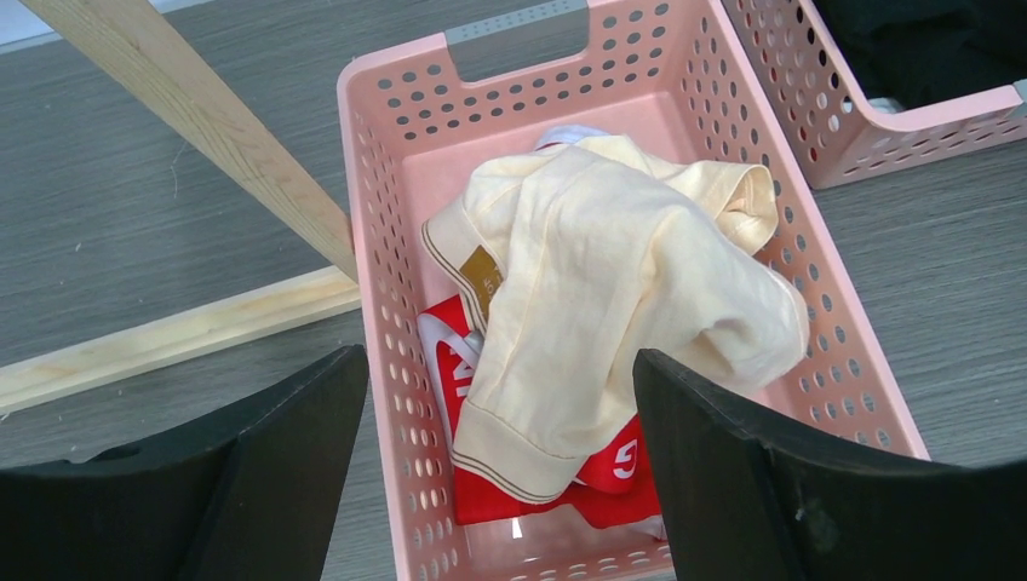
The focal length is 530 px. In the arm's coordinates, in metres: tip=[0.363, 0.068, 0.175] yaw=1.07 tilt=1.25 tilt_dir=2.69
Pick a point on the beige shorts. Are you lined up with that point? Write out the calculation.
Beige shorts: pixel (607, 279)
Where the gripper would land if lowered vertically: (528, 406)
Error right in the picture ≈ 0.035 m
Error up in the picture ≈ 0.043 m
Picture right, in the arm's axes = (cos(yaw), sin(yaw)) = (cos(1.07), sin(1.07)) = (0.480, 0.877)
Picture up, in the arm's axes = (-sin(yaw), cos(yaw)) = (-0.877, 0.480)
Move = error right · picture right + error up · picture up = 0.035 · (0.480, 0.877) + 0.043 · (-0.877, 0.480) = (-0.021, 0.051) m
New position = tip + move = (0.363, 0.068) + (-0.021, 0.051) = (0.342, 0.119) m
Length of the move = √((-0.021)² + 0.051²) = 0.055 m
Lined up (within 0.02 m)? 0.055 ≥ 0.02, so no
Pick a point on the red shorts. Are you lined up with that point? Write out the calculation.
Red shorts: pixel (442, 351)
Where the gripper would land if lowered vertically: (528, 406)
Error right in the picture ≈ -0.056 m
Error up in the picture ≈ 0.041 m
Picture right, in the arm's axes = (cos(yaw), sin(yaw)) = (cos(1.07), sin(1.07)) = (0.480, 0.877)
Picture up, in the arm's axes = (-sin(yaw), cos(yaw)) = (-0.877, 0.480)
Move = error right · picture right + error up · picture up = -0.056 · (0.480, 0.877) + 0.041 · (-0.877, 0.480) = (-0.063, -0.029) m
New position = tip + move = (0.363, 0.068) + (-0.063, -0.029) = (0.300, 0.039) m
Length of the move = √((-0.063)² + (-0.029)²) = 0.069 m
Lined up (within 0.02 m)? 0.069 ≥ 0.02, so no
